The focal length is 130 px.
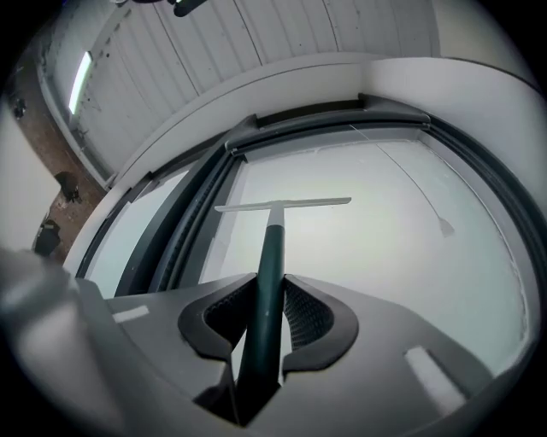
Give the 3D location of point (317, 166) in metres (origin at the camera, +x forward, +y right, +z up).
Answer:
(0.367, 0.129, 0.146)

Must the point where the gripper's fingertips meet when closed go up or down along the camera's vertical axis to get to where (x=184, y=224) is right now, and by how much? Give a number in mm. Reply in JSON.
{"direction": "up", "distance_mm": 33}

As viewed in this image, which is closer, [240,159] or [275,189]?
[275,189]

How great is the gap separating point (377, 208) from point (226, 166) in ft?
1.39

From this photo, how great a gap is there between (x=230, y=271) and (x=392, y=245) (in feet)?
0.96

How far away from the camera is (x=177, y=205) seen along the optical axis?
0.811 ft

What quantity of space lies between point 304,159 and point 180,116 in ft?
4.63

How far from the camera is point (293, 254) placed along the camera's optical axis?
21.8 centimetres

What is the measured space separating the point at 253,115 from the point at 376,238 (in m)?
1.10

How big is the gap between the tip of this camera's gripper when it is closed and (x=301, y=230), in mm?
152

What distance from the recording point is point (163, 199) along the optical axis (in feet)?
1.95

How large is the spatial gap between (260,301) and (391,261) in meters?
0.21

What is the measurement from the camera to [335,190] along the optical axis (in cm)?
28.5

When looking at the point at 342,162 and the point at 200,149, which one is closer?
the point at 342,162

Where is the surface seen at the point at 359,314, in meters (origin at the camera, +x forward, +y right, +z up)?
(0.045, 0.039, -0.046)

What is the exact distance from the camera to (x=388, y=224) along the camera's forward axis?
0.20 m

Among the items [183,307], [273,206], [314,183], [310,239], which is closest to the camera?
[183,307]

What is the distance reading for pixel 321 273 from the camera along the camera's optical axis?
0.604ft

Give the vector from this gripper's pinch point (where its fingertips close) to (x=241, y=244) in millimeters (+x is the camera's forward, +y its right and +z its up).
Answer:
(156, -62, -10)

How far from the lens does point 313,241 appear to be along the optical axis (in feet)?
0.73

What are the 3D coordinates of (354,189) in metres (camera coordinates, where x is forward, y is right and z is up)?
(0.272, 0.186, 0.059)

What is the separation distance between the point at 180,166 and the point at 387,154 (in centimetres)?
172.5

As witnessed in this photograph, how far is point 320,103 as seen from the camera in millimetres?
797

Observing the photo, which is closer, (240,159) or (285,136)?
(285,136)

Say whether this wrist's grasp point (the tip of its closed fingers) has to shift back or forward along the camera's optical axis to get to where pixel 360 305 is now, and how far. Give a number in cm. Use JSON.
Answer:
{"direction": "back", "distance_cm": 5.5}

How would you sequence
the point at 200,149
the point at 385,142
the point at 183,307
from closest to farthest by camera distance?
the point at 183,307 < the point at 385,142 < the point at 200,149

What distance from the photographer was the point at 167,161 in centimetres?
125.6
